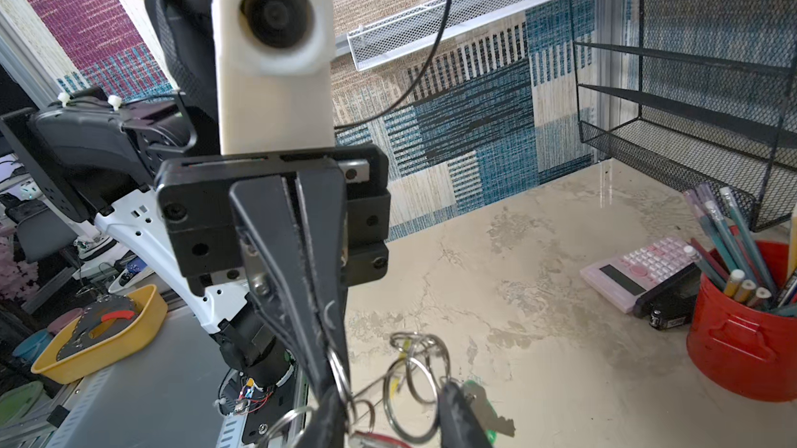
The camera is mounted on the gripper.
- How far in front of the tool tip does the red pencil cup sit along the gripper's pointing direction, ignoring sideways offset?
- 5.7 inches.
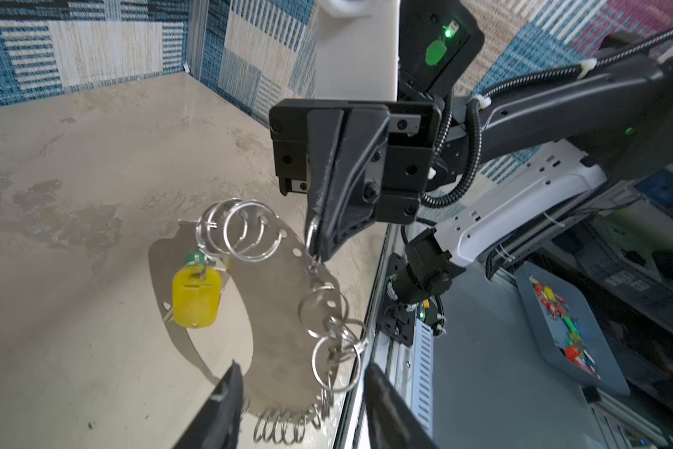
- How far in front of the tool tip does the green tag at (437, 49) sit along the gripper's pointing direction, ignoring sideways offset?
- 6.3 inches.
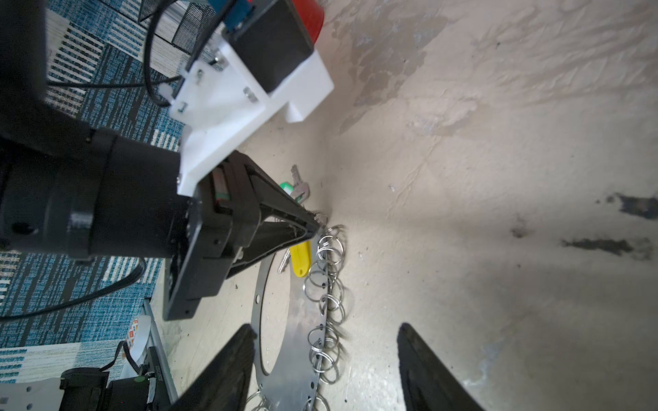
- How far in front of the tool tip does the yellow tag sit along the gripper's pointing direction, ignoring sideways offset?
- 4.4 inches.
